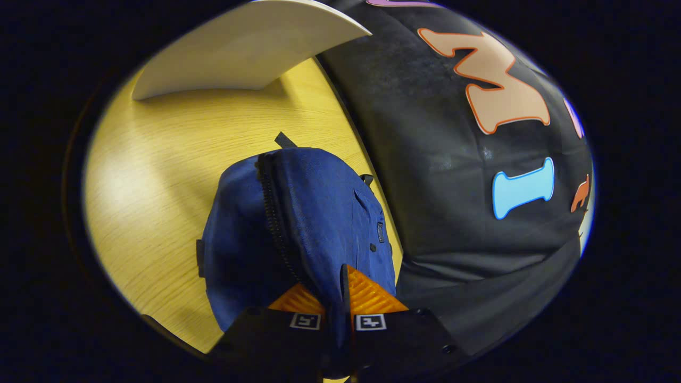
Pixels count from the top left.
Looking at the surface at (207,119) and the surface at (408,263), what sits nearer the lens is the surface at (207,119).
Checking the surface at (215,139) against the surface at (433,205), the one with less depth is the surface at (215,139).
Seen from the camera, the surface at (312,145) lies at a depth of 26.6 centimetres.
